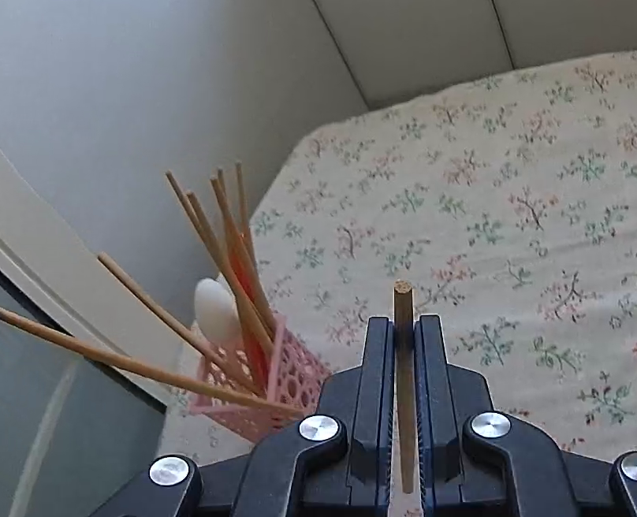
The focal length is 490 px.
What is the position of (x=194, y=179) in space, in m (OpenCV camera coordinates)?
(-0.198, -0.120, 0.740)

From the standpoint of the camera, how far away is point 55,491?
0.375 meters

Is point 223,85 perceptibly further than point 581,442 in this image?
Yes

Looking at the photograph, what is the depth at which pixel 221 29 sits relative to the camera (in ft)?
2.589

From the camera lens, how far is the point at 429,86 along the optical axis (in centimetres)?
112.3

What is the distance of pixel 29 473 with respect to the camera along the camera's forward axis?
358mm

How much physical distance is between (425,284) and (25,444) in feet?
1.378

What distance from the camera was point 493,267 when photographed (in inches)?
16.74

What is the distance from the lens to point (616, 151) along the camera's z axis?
1.390 ft

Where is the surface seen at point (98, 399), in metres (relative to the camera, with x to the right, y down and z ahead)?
(-0.227, 0.145, 0.444)

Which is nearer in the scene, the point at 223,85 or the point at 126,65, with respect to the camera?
the point at 126,65

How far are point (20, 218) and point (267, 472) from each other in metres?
0.414

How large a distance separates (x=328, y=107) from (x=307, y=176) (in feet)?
1.578

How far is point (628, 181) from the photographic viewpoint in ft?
1.295

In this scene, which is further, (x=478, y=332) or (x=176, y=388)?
(x=176, y=388)

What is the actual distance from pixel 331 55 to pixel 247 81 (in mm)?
334

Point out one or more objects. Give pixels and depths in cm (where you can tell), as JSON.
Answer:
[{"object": "white spoon", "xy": [215, 305], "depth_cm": 35.5}, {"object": "pink lattice basket", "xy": [262, 378]}]

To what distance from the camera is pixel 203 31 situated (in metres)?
0.752
